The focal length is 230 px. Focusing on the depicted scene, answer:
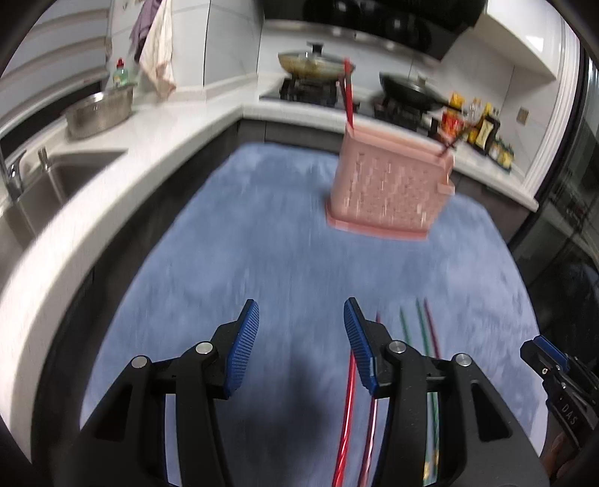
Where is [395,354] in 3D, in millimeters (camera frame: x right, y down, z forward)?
(34, 39, 69)

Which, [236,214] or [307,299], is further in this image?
[236,214]

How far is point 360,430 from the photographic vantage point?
0.532 feet

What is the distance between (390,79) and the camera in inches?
27.16

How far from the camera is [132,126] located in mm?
440

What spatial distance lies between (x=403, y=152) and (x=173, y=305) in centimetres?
32.8

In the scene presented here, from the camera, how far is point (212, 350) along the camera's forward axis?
0.237 feet

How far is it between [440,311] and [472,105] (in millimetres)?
1264

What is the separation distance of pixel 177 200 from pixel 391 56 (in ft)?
3.90

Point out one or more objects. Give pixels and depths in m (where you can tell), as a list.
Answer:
- lidded pan (315, 64): 0.632 m
- blue mat (262, 244): 0.307 m
- steel bowl (99, 112)
- pink perforated utensil holder (389, 187): 0.291 m
- white L-shaped counter (180, 124): 0.443 m
- sink (45, 187)

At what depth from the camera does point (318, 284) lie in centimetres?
27.5

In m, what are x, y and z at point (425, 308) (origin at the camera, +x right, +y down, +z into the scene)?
(0.169, 0.087, 0.268)

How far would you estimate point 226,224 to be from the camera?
0.32m

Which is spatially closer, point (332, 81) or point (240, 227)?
point (240, 227)

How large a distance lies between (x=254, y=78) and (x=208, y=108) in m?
0.60

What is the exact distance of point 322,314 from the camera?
0.25 metres

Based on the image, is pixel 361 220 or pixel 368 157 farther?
pixel 361 220

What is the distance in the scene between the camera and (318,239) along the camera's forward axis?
1.069 ft
